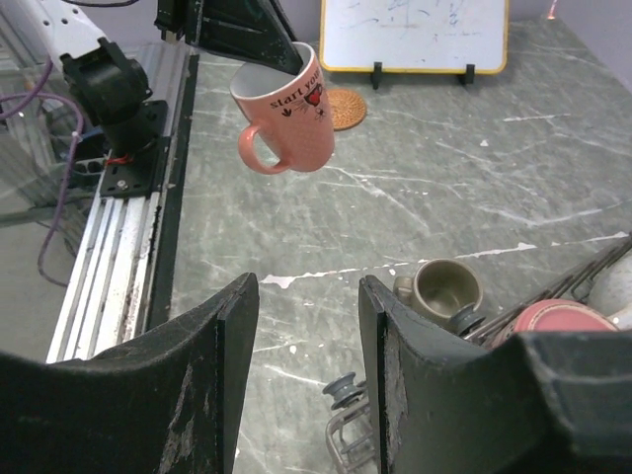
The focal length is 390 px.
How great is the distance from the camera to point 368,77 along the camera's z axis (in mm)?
661

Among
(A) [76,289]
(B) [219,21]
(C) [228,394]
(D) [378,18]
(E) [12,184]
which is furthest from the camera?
(E) [12,184]

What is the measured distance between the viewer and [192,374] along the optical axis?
8.0 cm

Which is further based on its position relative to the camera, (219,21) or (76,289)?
(76,289)

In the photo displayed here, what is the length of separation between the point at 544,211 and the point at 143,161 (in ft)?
1.79

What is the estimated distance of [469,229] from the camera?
0.48 meters

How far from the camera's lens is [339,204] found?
1.663ft

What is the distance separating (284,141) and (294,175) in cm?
24.6

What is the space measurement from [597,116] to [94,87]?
701 mm

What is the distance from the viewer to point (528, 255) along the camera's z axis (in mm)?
452

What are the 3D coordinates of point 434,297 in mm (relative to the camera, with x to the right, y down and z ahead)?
(119, 68, 414)

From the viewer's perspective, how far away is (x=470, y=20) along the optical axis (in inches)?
24.34

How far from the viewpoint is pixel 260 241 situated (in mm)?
478

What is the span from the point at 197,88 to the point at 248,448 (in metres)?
0.57

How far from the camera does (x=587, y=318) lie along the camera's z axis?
0.28m

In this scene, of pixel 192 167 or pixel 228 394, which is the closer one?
pixel 228 394

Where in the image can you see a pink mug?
[288,110]

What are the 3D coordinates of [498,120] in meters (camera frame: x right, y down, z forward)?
(0.266, -0.172, 0.588)
